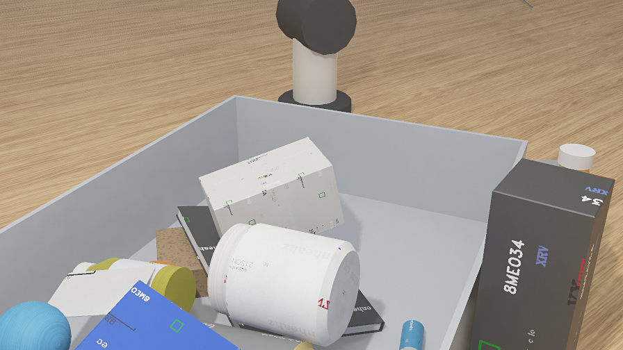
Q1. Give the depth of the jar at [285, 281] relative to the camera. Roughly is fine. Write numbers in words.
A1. four hundred eighty-four millimetres

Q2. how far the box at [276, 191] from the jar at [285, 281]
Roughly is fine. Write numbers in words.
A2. one hundred forty-five millimetres

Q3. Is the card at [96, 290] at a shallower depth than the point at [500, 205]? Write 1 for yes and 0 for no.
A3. 0

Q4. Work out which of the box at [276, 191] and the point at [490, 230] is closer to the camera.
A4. the point at [490, 230]

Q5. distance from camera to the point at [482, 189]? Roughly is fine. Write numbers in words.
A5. eight hundred twelve millimetres

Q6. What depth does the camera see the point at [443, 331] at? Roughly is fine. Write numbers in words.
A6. six hundred thirty-four millimetres

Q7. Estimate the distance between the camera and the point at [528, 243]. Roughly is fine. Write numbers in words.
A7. four hundred fifty-three millimetres

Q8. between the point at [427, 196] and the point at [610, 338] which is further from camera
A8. the point at [427, 196]

